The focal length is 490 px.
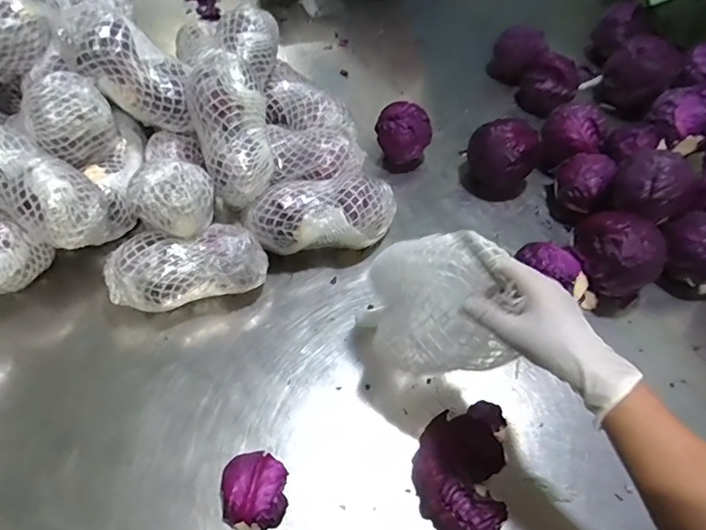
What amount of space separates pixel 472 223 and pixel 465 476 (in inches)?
14.49

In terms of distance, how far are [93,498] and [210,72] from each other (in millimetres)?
482

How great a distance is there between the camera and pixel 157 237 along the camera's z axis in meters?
0.573

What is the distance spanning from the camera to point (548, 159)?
767 millimetres

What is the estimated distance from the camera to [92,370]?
0.578m

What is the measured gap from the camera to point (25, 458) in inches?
19.87

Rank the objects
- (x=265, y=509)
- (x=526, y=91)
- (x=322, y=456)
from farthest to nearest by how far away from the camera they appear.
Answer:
(x=526, y=91), (x=322, y=456), (x=265, y=509)

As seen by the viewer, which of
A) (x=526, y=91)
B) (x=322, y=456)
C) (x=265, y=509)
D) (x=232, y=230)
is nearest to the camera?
(x=265, y=509)

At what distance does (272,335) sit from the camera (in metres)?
0.611

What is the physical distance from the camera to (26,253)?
571 mm

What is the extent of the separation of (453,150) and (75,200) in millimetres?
547

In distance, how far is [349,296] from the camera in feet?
2.114

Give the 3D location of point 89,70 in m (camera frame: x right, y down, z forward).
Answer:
(-0.314, -0.229, 0.598)

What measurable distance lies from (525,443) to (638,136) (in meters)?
0.485

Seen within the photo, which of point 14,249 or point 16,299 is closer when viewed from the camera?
point 14,249

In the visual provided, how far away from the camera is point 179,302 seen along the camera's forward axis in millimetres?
581

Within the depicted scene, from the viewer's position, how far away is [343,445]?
20.82 inches

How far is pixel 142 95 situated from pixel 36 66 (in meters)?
0.146

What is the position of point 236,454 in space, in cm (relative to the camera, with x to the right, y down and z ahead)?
(-12.5, 20.4, 51.5)

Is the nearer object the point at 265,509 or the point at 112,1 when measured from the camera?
the point at 265,509

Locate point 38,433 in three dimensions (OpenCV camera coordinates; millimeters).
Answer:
(-347, 186, 525)

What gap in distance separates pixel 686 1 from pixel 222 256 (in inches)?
34.25
